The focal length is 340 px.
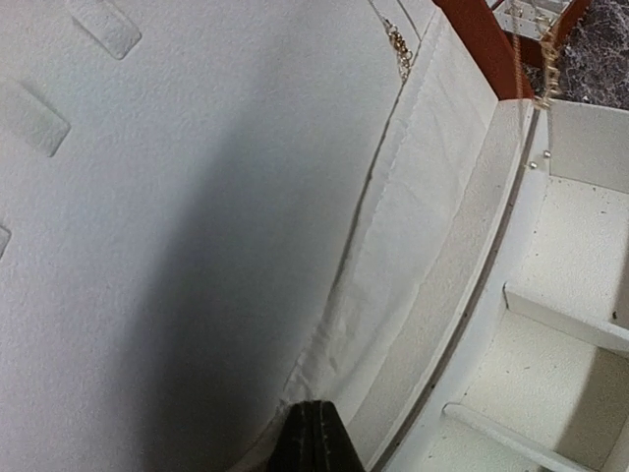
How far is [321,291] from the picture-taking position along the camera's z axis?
90mm

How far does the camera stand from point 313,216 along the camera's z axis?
84mm

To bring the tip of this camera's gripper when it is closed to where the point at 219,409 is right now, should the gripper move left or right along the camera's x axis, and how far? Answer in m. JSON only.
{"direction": "left", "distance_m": 0.025}

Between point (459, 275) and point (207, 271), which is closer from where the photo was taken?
point (207, 271)

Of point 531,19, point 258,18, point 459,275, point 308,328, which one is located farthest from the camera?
point 531,19

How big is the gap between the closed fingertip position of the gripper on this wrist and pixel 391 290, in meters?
0.047

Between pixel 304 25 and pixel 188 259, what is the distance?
0.201 feet

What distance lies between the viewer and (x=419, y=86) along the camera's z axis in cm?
9.8

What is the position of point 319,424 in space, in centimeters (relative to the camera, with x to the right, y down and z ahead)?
(0.4, 4.8, 7.7)

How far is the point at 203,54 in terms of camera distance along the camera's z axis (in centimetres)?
5.9

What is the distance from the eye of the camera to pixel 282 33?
0.225 feet

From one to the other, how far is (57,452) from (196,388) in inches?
1.57

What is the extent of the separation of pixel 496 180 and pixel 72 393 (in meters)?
0.151

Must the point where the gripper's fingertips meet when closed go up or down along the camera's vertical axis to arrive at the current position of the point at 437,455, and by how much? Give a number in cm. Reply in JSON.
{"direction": "down", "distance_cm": 5.2}

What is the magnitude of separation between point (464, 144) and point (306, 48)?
75 millimetres

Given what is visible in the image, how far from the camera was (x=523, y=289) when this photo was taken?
0.457ft

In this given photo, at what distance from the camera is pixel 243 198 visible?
0.072 m

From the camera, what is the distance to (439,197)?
0.368 feet

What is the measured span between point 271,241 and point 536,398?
0.475ft

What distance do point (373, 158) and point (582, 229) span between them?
139 mm

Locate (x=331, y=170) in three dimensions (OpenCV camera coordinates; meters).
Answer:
(0.007, -0.017, 0.085)

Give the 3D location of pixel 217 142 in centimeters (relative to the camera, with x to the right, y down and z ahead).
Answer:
(-1.8, -2.0, 6.6)

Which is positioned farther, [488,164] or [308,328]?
[488,164]

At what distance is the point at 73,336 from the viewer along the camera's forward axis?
5.4 cm

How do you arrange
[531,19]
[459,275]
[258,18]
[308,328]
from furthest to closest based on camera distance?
[531,19] > [459,275] > [308,328] > [258,18]

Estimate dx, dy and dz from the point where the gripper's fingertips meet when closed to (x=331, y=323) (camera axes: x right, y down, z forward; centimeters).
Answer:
(0.5, -3.0, 0.1)
